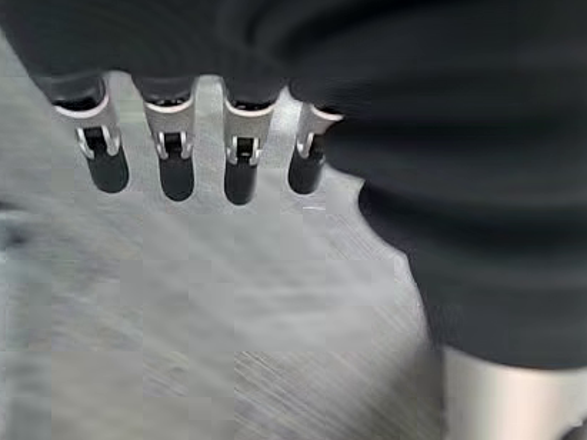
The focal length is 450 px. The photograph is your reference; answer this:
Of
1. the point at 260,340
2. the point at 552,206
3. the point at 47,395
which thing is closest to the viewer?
the point at 552,206

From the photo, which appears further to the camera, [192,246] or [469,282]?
[192,246]

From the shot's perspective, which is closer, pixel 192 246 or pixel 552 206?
pixel 552 206

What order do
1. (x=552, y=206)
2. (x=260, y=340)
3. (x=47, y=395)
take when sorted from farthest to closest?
(x=260, y=340) → (x=47, y=395) → (x=552, y=206)

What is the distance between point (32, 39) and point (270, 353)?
0.826m

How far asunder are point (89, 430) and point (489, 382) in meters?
0.739

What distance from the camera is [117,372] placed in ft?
2.180

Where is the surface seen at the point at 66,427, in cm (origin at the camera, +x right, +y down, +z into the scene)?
(-34.8, 31.9, 63.1)

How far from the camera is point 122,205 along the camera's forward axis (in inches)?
24.44

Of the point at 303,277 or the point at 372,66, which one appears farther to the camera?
the point at 303,277

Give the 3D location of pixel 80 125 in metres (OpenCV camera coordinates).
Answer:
(-0.067, -0.030, 0.137)

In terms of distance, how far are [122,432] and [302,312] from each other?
15.46 inches

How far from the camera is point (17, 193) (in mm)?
538

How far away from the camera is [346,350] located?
38.71 inches

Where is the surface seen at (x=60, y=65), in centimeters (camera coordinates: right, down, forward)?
(-4.4, -2.9, 8.3)

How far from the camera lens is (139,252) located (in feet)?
2.134

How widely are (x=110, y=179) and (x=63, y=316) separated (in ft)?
1.647

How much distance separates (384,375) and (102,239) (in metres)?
0.772

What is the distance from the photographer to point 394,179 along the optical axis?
0.241 feet

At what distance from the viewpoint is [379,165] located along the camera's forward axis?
74mm

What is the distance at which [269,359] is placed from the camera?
0.850 m

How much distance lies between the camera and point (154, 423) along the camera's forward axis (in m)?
0.723

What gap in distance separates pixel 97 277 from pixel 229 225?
225mm
